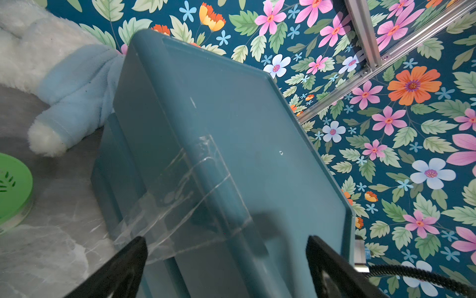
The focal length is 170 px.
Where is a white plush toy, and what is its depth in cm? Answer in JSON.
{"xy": [57, 63], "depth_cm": 20.0}
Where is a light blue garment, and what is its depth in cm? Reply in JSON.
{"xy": [78, 86], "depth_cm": 20.9}
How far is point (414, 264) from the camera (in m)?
0.530
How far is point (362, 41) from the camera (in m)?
0.481
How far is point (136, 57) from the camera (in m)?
0.106
